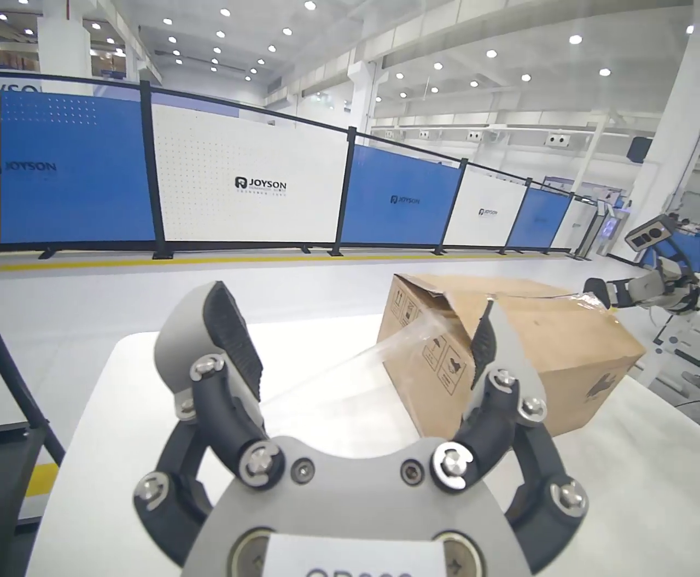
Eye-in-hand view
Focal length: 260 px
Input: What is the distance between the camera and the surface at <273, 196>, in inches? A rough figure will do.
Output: 88 in
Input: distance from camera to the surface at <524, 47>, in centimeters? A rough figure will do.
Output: 682 cm
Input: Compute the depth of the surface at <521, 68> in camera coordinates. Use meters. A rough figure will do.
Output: 7.17 m
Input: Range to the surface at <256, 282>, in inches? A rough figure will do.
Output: 76 in
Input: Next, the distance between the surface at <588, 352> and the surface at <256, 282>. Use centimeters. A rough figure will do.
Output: 194 cm
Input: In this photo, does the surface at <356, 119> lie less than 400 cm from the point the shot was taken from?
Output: nope
